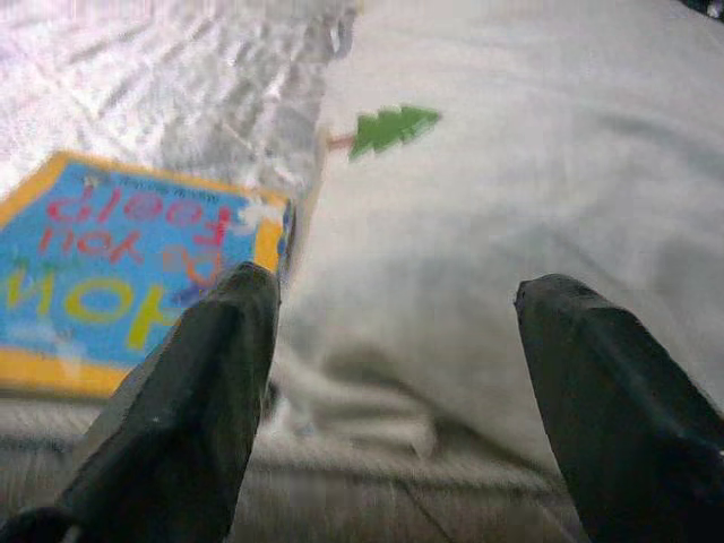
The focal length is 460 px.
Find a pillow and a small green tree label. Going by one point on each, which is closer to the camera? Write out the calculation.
Pillow: at (569, 158), depth ~ 18.8 cm
Small green tree label: at (393, 125), depth ~ 23.1 cm
Compare the depths: 18.8 < 23.1
Closer: pillow
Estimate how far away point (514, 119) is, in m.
0.20
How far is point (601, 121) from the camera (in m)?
0.20
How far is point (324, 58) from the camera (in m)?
0.69
